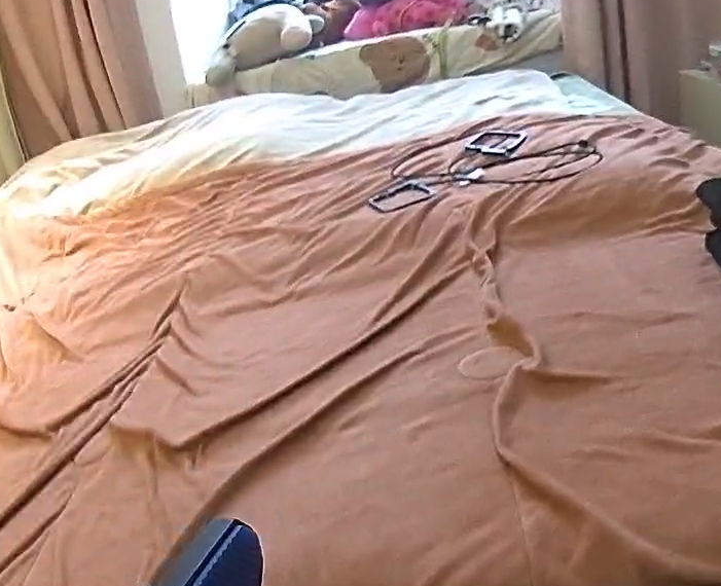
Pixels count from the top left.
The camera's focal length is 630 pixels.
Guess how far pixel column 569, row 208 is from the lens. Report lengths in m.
About 0.684 meters
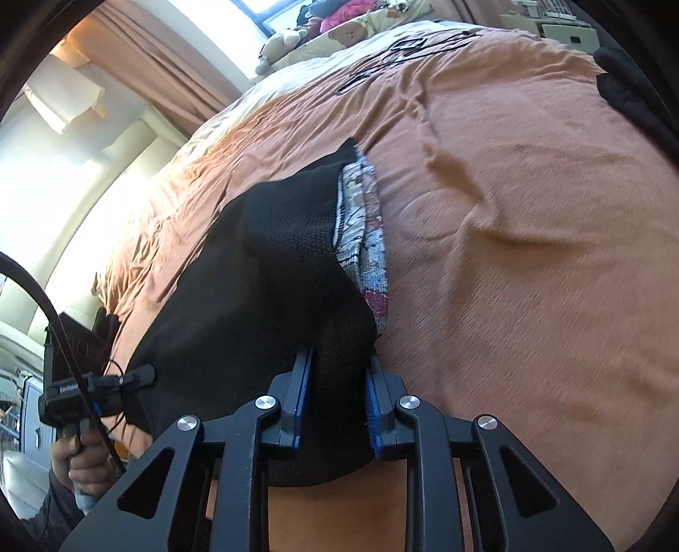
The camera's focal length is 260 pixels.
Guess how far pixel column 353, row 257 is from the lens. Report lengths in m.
About 0.129 meters
